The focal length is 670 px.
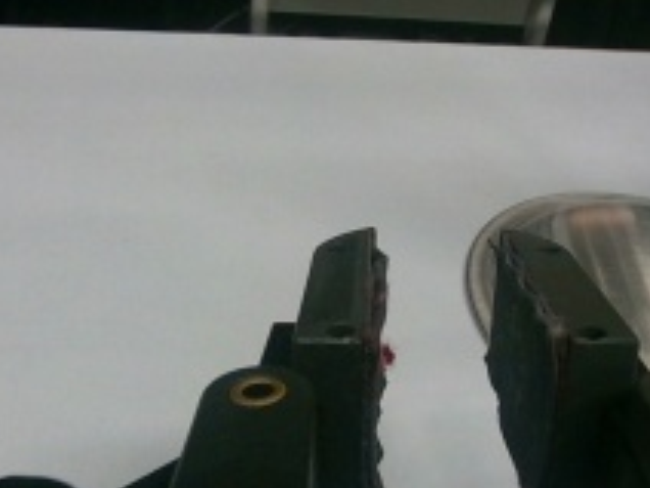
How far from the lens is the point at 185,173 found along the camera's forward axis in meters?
0.261

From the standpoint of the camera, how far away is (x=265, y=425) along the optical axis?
0.066 metres

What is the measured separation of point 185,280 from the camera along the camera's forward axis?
0.209m

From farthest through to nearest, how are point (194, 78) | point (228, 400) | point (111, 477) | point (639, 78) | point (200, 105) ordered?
point (639, 78) > point (194, 78) > point (200, 105) > point (111, 477) > point (228, 400)

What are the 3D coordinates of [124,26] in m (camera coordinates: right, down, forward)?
(-0.481, -0.524, 1.662)

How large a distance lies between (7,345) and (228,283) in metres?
0.063

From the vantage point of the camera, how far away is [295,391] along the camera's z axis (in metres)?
0.071

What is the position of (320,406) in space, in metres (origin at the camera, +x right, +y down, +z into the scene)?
(0.000, 0.019, 0.076)

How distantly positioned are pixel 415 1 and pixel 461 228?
59.74 inches

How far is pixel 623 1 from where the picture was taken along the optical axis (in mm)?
1928

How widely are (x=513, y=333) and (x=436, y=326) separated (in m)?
0.108

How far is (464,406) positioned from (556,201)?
4.52 inches

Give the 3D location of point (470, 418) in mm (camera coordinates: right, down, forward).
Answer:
(38, 46, 171)

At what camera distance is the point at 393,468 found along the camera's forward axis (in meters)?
0.157

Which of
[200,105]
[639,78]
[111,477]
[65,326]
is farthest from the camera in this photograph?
[639,78]

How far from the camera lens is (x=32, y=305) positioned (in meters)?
0.194

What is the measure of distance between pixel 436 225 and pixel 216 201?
0.082 meters

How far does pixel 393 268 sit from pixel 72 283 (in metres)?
0.100

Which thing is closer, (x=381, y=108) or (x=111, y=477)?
(x=111, y=477)

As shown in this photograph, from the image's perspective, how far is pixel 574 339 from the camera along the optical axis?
7.4 centimetres

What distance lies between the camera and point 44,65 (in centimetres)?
33.0

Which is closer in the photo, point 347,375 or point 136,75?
point 347,375

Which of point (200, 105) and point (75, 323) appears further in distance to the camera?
point (200, 105)
